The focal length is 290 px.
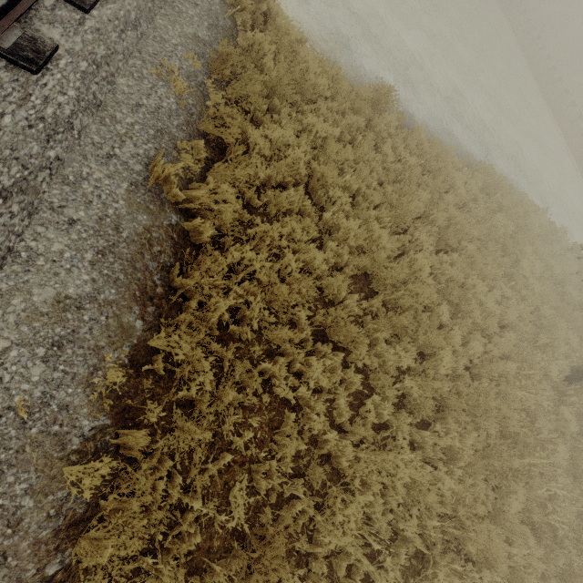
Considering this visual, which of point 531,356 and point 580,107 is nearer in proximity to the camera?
point 531,356

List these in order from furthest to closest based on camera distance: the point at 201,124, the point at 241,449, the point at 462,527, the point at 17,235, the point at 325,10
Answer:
1. the point at 325,10
2. the point at 462,527
3. the point at 201,124
4. the point at 241,449
5. the point at 17,235

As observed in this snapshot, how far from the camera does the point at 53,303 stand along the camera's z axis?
2.72 metres

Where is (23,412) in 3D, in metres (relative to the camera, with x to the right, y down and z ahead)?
(-2.07, 0.93, 2.25)

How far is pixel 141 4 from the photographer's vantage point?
4457 millimetres

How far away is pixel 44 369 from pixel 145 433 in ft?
3.90

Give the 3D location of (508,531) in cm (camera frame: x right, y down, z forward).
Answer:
(368, 406, 493)

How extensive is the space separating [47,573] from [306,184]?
6.15 meters

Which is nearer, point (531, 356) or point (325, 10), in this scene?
point (531, 356)

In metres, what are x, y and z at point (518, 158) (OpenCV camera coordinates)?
(12.19, -7.11, 15.63)

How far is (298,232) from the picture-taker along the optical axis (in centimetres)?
475

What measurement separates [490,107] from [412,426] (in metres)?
19.7

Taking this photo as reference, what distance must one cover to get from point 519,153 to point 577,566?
60.2ft

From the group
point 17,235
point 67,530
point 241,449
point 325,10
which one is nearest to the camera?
point 67,530

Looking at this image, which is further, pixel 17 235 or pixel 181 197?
pixel 181 197

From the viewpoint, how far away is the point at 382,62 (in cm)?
1049

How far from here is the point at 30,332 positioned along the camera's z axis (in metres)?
2.57

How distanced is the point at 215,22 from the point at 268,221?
394cm

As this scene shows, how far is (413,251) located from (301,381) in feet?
14.2

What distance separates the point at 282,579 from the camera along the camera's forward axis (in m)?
3.22

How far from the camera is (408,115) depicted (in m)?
9.88

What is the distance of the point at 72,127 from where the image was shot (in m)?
3.32

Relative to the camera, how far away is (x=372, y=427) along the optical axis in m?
4.74
